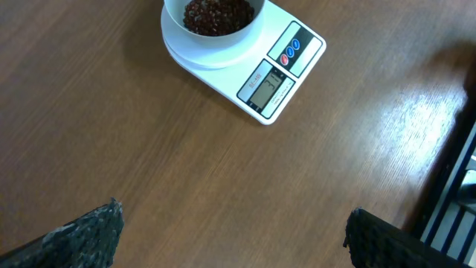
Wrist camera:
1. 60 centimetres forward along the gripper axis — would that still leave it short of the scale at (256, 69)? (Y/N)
N
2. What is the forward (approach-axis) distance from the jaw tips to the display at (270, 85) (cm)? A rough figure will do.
About 26 centimetres.
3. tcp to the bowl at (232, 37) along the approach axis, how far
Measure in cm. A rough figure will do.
Roughly 24 centimetres ahead of the tips.
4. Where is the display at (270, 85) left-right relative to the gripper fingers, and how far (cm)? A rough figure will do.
Estimate: 4 centimetres to the right.
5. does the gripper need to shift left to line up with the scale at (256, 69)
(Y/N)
N
